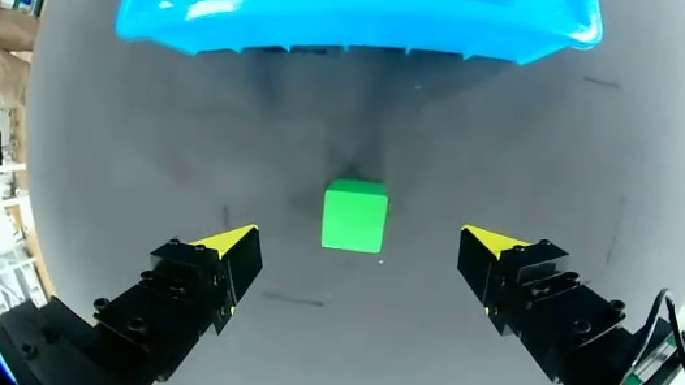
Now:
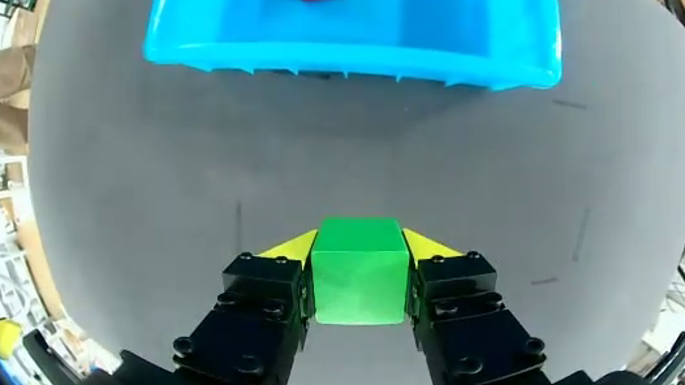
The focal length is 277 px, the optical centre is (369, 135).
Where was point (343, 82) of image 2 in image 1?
[344, 60]
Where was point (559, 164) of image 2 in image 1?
[591, 149]
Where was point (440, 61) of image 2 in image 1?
[461, 7]
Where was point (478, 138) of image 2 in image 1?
[503, 119]
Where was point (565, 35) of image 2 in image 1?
hidden
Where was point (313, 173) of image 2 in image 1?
[309, 164]
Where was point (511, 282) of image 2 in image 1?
hidden
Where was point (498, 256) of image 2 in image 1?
hidden
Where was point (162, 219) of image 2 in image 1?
[147, 219]
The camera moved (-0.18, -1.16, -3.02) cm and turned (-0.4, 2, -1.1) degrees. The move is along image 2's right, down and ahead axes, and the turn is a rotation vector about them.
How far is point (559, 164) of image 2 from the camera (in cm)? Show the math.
Match in image 1: (591, 149)
Lens distortion: too large to triangulate
Depth by eye: about 18.7 cm
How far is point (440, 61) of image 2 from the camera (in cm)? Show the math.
Match in image 1: (461, 7)
Lens distortion: too large to triangulate
Depth by eye: about 11.3 cm
